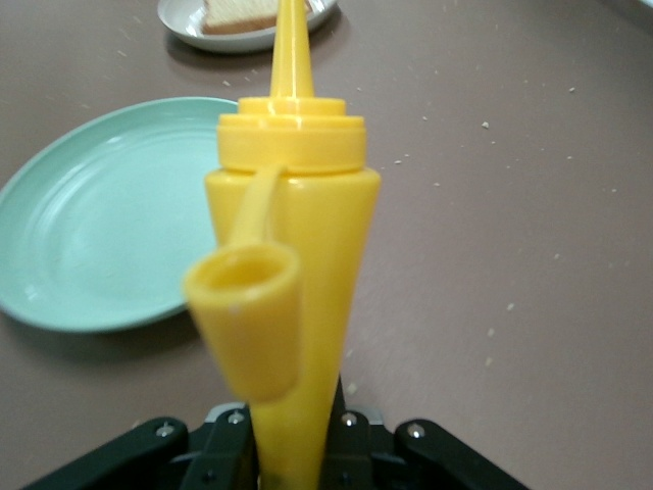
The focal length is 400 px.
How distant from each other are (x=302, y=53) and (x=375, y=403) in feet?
0.520

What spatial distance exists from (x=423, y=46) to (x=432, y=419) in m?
0.340

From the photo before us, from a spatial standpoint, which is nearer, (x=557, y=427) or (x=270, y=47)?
(x=557, y=427)

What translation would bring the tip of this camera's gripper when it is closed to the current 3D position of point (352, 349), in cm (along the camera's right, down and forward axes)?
(2.3, -0.6, 4.1)

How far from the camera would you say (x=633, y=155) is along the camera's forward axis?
0.268 metres

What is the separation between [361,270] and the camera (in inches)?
9.18

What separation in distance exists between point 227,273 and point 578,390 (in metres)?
0.186

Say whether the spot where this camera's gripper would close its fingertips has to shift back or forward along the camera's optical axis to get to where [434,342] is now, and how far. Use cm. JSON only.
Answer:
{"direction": "forward", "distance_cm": 3.9}

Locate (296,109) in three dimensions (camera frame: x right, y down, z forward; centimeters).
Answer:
(-0.6, -2.6, 7.5)

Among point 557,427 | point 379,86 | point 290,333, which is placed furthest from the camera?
point 379,86

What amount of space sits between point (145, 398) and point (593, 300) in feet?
0.783

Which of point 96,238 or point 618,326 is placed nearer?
point 618,326

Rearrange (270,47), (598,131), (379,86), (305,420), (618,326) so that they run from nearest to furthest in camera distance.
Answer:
(305,420) → (618,326) → (598,131) → (379,86) → (270,47)

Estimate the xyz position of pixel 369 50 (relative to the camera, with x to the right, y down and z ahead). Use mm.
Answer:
(40, -191, 383)

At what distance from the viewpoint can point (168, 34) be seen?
0.441 m

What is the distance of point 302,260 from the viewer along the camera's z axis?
0.076 metres

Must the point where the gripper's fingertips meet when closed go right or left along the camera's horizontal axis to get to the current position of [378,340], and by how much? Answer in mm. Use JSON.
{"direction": "right", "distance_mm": 36}

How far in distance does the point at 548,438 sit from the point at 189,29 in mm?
461

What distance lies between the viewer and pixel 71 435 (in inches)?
7.52

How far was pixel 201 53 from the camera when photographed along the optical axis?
409 mm

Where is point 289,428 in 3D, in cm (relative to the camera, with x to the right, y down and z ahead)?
(-1.0, 4.7, 10.3)

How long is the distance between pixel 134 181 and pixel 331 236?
263 mm

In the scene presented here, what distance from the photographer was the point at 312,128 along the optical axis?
73mm

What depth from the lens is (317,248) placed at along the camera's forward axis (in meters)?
0.076

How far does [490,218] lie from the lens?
24.7 cm

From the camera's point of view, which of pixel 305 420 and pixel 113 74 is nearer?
pixel 305 420

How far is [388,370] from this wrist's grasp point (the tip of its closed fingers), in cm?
5.2
